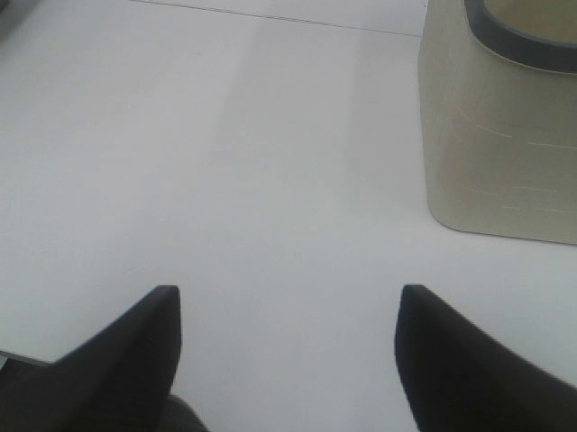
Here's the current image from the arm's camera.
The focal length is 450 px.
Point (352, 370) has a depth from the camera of 34.8 centimeters.
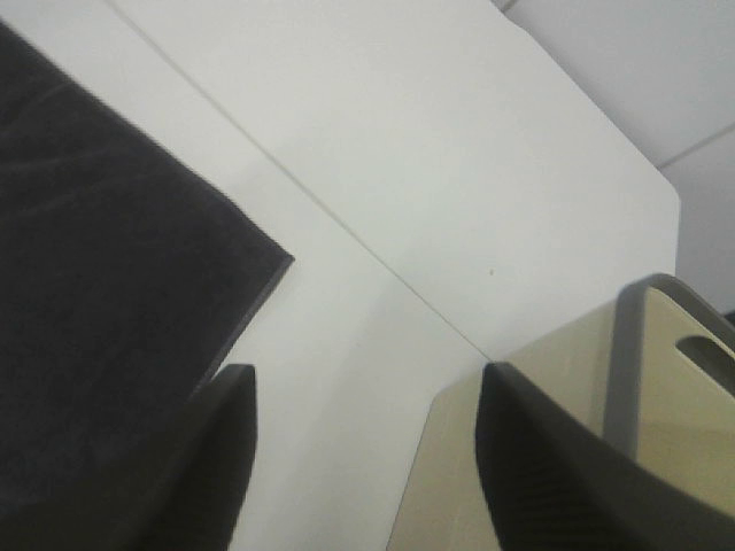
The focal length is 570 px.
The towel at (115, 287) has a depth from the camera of 36.8 centimeters.
